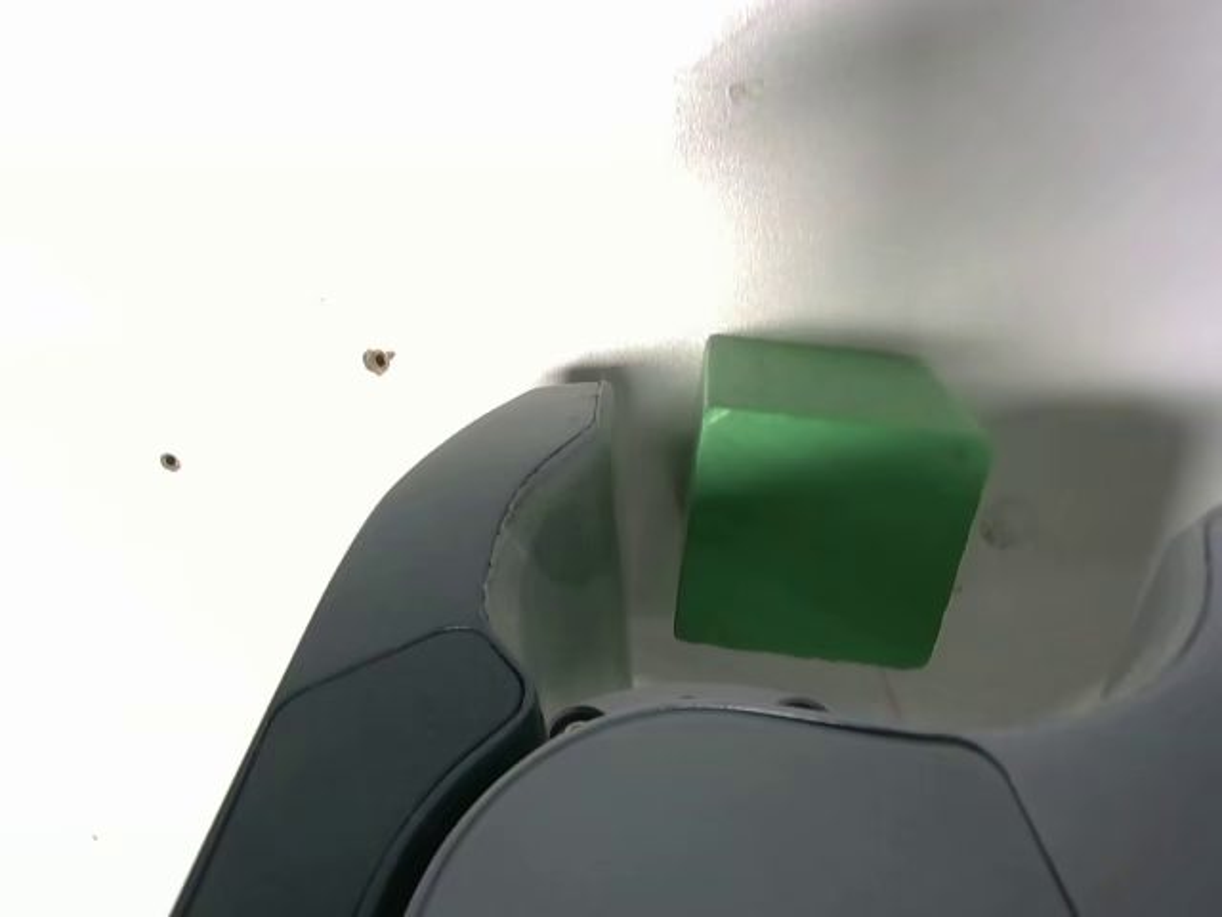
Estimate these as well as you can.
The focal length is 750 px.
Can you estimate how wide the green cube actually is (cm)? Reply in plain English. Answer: The true width of the green cube is 3.9 cm.
